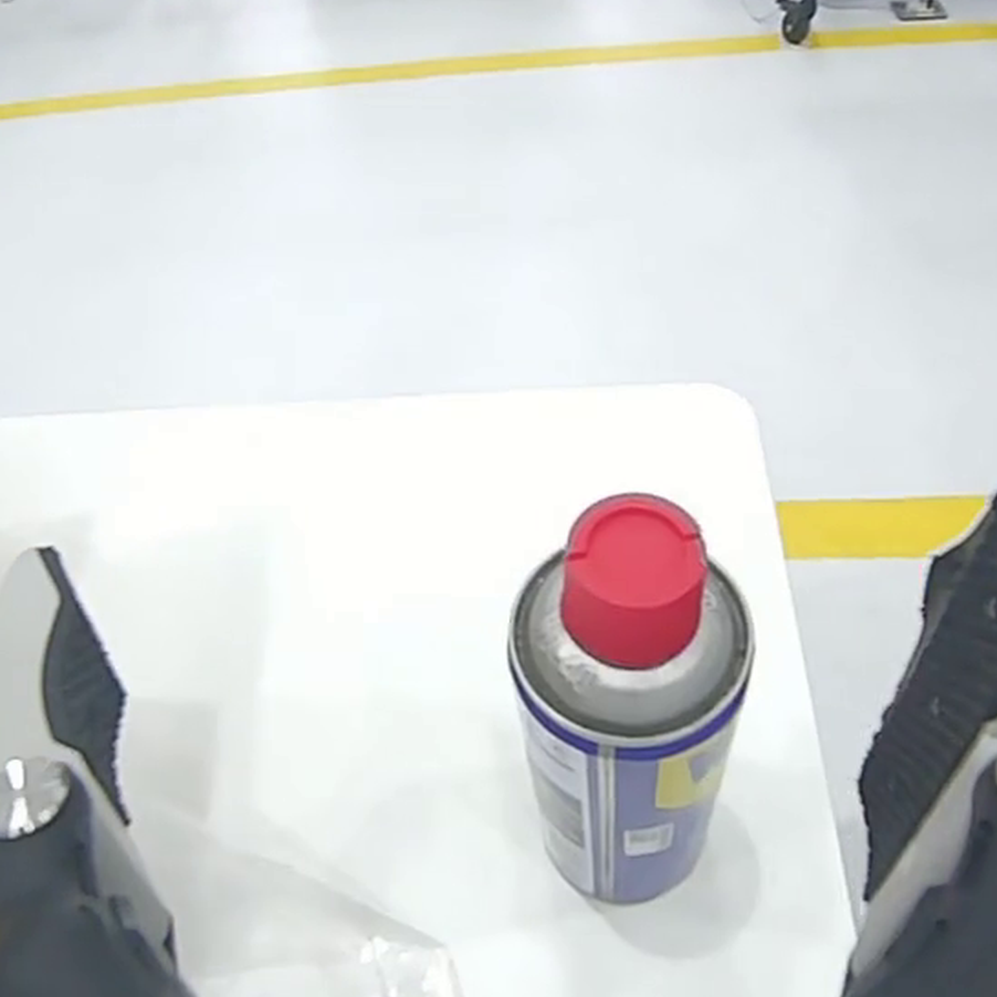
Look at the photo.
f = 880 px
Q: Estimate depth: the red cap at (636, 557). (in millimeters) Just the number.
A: 199
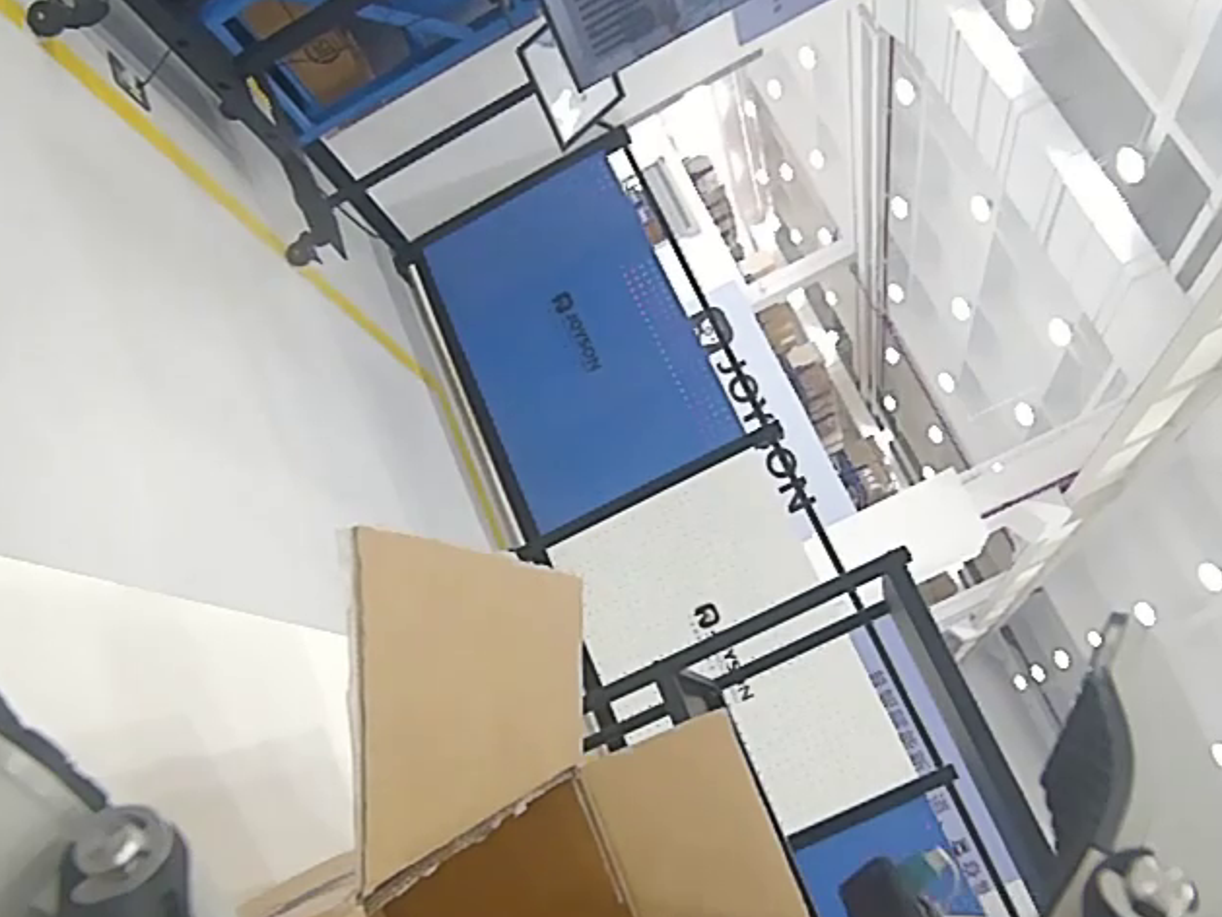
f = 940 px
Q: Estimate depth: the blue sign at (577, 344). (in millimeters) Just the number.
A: 3650
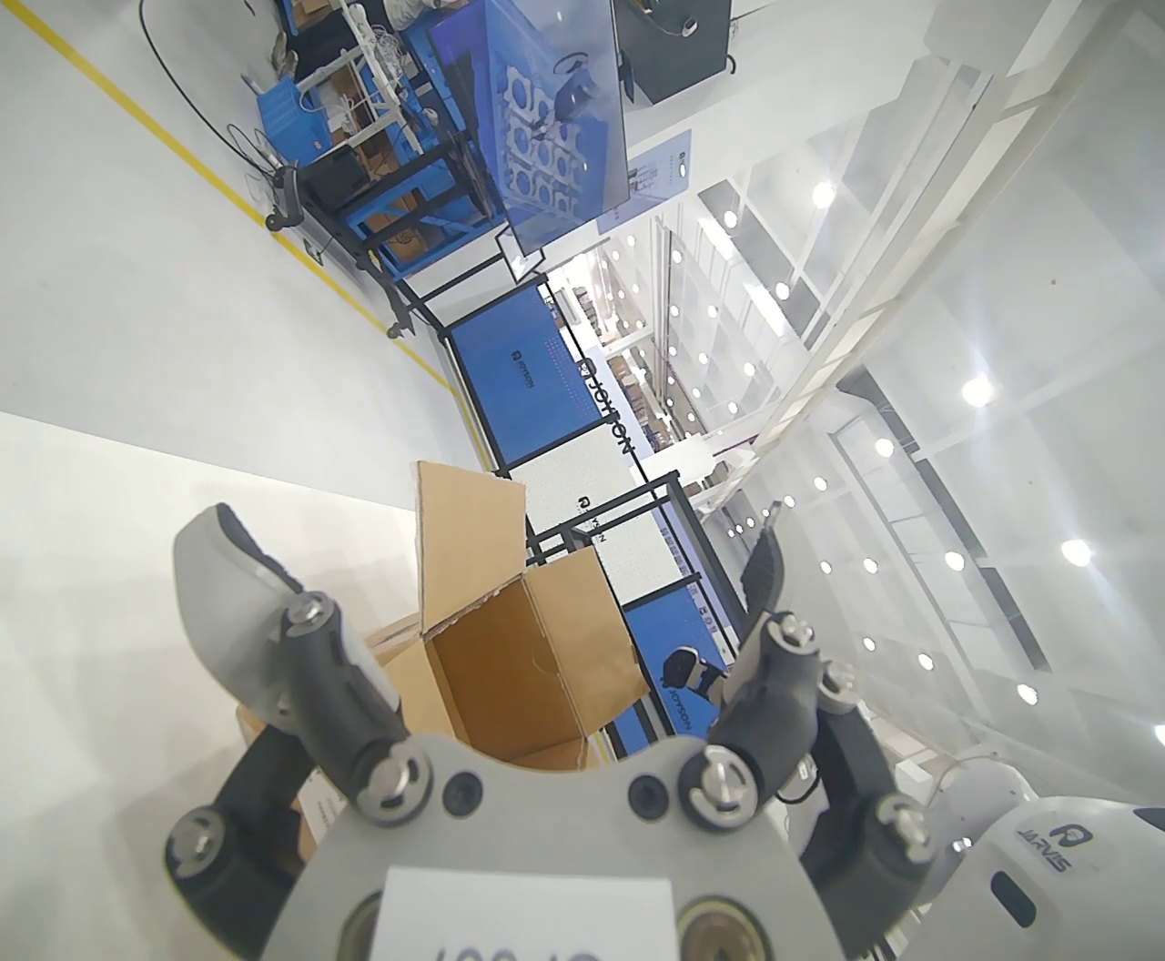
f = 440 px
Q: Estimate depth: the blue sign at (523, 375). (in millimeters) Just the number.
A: 3650
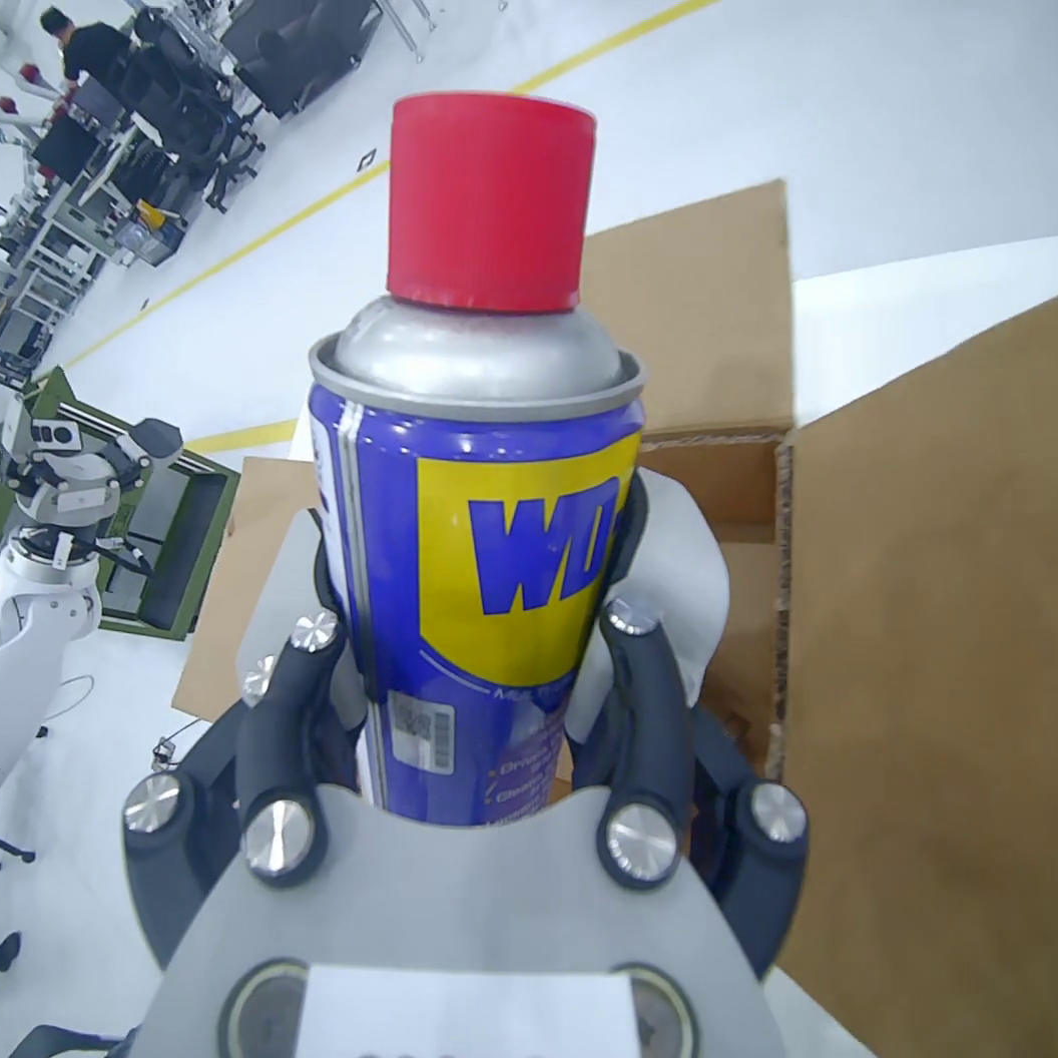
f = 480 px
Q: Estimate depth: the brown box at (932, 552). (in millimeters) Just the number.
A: 142
